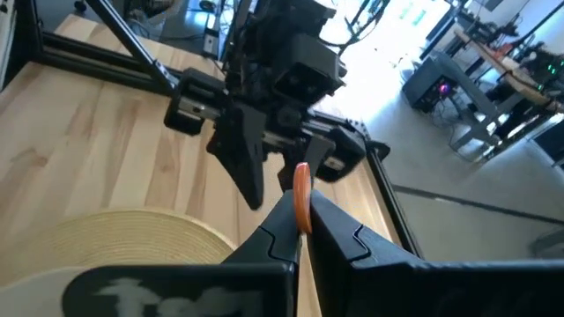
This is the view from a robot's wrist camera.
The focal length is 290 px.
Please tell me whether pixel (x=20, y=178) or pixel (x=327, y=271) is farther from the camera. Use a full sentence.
As for pixel (x=20, y=178) and pixel (x=327, y=271), the farther away is pixel (x=20, y=178).

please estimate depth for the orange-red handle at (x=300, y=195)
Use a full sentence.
The estimated depth of the orange-red handle at (x=300, y=195) from the camera is 0.09 metres.

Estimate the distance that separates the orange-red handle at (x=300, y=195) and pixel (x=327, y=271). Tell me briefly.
Straight-line distance, the orange-red handle at (x=300, y=195) to pixel (x=327, y=271): 0.02 metres.

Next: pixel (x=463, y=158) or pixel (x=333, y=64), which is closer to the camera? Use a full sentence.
In this photo, of pixel (x=463, y=158) and pixel (x=333, y=64), the one closer to the camera is pixel (x=333, y=64).

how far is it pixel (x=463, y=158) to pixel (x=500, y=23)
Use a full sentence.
Taking depth into account, pixel (x=463, y=158) and pixel (x=500, y=23) are 1.74 metres apart.

